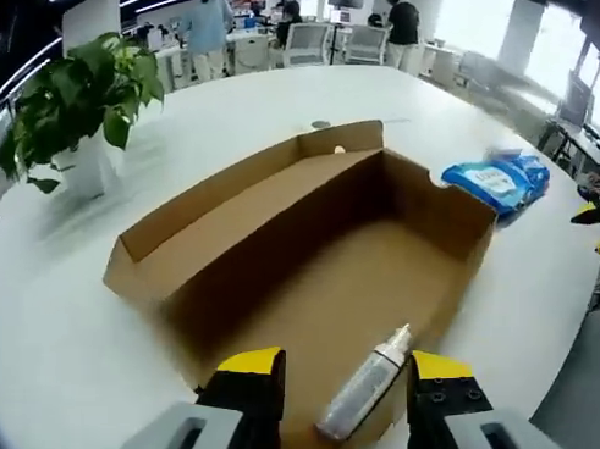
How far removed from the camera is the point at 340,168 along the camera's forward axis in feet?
0.843

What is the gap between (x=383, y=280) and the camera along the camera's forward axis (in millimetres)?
258

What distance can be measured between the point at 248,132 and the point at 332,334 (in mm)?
425

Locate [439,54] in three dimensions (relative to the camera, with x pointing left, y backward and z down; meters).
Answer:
(-2.154, -3.138, -2.918)

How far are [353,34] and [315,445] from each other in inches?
133.59

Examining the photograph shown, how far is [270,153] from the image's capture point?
0.363m

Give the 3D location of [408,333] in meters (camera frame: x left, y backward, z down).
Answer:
(-0.093, -0.198, 0.098)

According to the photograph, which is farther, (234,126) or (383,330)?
(234,126)

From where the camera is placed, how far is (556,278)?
0.770 feet

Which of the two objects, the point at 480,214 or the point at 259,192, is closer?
the point at 480,214

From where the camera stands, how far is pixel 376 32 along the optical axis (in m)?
2.368

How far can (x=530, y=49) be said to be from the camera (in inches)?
79.86

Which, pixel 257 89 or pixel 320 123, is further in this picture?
pixel 257 89

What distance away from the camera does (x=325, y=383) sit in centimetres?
18.9

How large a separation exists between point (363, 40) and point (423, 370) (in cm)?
337.2

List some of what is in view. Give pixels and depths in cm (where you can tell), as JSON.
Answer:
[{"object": "silver bottle", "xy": [363, 387], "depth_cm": 16.2}, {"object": "potted plant", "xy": [72, 112]}, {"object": "wipe packs", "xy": [499, 178], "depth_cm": 33.2}, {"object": "open brown cardboard shoe box", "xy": [310, 245], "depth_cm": 27.3}]

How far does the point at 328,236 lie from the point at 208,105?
0.570m

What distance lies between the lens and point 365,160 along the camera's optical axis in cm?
26.8
